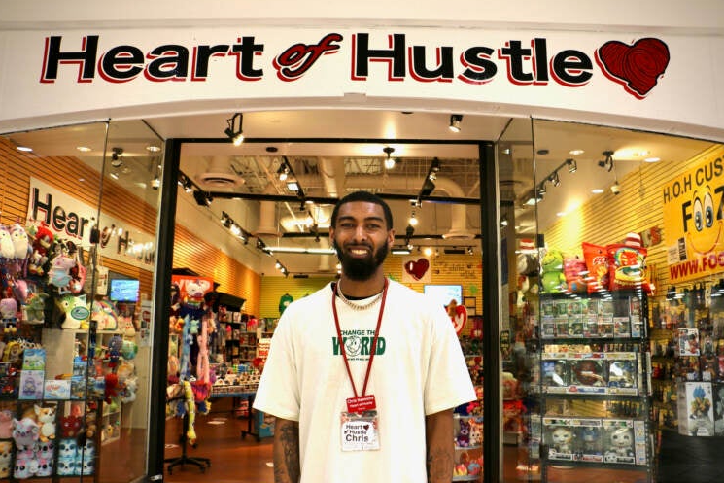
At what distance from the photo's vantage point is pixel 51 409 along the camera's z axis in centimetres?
479

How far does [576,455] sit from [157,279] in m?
4.00

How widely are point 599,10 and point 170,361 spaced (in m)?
5.04

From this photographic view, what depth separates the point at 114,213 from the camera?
17.4 feet

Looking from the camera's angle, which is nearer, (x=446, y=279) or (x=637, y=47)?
(x=637, y=47)

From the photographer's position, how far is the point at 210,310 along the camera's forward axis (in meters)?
7.61

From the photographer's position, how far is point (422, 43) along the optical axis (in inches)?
187

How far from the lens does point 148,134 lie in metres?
5.83

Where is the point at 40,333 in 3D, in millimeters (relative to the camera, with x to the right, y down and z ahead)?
(-2625, 753, 5059)

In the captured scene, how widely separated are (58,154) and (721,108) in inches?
211

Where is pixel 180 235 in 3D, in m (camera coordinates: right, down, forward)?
(-3.37, -0.11, 11.49)

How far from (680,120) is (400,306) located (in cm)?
362

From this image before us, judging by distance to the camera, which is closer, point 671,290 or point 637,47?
point 637,47

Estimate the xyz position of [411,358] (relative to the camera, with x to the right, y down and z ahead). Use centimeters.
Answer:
(16, 38, 201)

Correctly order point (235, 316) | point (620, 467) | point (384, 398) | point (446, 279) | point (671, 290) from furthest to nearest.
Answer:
point (446, 279) → point (235, 316) → point (671, 290) → point (620, 467) → point (384, 398)

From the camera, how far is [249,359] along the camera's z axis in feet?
54.7

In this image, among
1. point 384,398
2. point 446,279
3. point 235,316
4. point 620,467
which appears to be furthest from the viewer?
point 446,279

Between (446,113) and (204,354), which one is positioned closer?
(446,113)

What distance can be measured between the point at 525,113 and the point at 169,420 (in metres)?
8.42

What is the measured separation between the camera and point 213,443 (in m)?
8.34

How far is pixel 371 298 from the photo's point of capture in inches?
81.8

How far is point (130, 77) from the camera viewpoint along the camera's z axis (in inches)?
188

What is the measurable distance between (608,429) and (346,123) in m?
3.35
